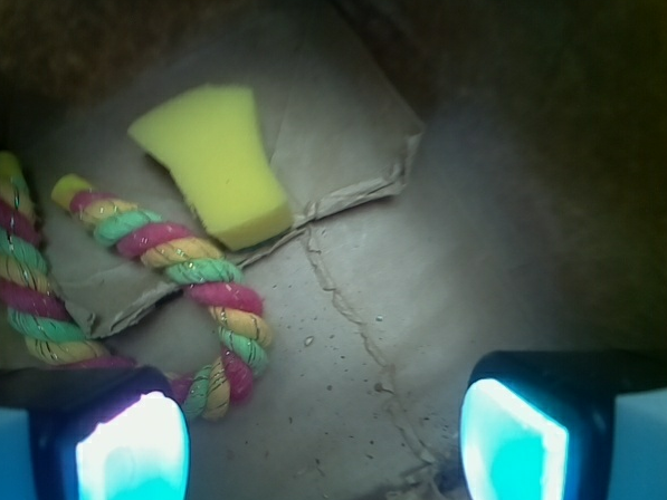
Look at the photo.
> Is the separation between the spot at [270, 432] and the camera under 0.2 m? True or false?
true
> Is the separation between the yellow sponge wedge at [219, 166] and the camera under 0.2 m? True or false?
true
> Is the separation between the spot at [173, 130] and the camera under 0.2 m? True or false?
true
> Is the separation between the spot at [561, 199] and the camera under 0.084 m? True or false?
false
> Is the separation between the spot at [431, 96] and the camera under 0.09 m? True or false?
false
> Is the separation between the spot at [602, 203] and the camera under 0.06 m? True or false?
false
